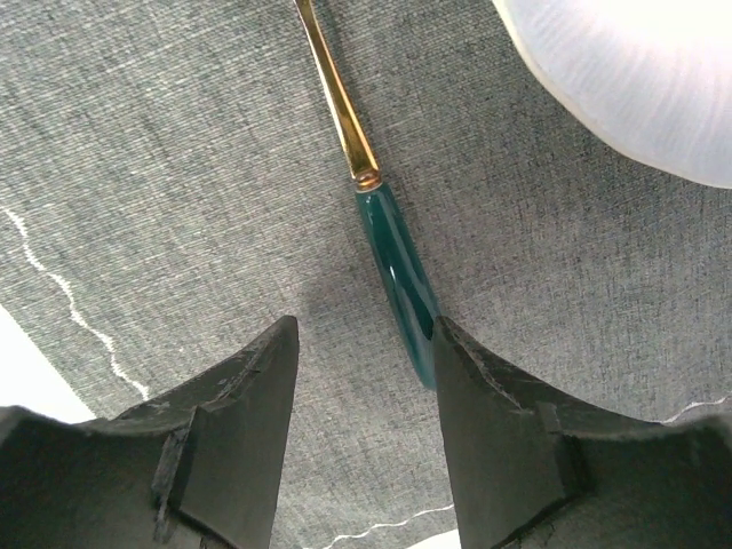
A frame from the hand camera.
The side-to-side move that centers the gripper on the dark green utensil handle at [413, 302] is 1.7 cm to the right.
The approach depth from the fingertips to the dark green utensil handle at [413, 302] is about 0.8 cm.
